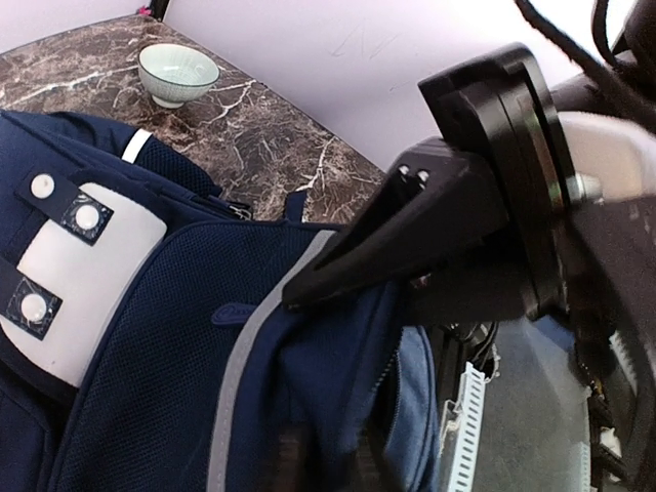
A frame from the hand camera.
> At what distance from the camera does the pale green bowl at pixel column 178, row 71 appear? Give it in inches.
16.3in
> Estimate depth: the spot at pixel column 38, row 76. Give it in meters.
0.325m
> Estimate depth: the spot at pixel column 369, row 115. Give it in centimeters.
61.6cm
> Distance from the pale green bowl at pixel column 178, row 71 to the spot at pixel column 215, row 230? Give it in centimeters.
34.3cm
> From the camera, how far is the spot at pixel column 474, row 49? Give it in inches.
18.9in
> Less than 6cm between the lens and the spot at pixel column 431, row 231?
no
